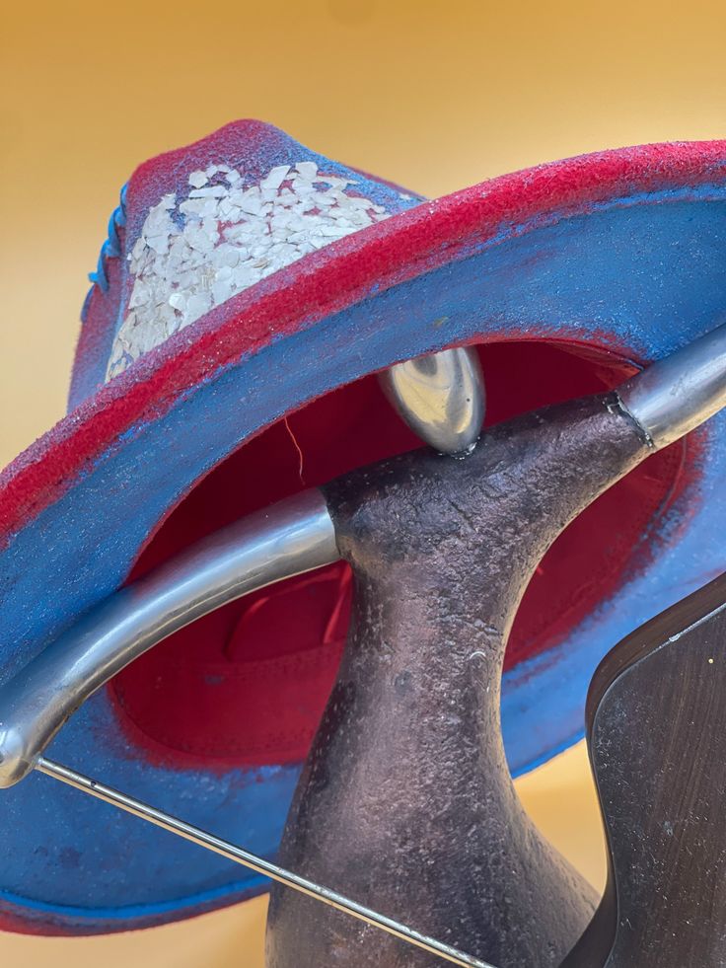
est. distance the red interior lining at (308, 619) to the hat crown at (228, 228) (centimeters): 16.3
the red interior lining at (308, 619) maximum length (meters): 0.221
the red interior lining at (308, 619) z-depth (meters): 0.630
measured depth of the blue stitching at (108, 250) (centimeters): 58.4
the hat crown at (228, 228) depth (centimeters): 53.8
